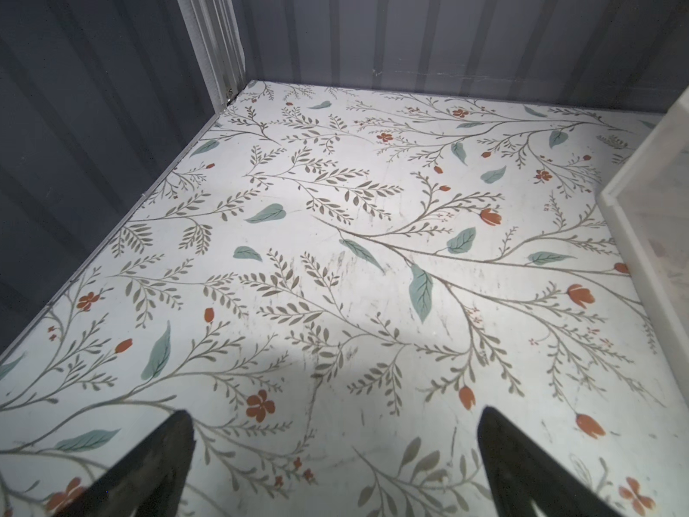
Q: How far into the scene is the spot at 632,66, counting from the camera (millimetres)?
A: ~327 millimetres.
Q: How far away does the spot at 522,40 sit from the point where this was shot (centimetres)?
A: ~32.8 centimetres.
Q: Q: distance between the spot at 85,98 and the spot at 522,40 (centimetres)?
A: ~44.3 centimetres.
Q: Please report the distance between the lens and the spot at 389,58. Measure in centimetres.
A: ~36.7 centimetres.
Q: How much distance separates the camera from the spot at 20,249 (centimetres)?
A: ~21.4 centimetres.
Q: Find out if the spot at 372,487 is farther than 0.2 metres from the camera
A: No.
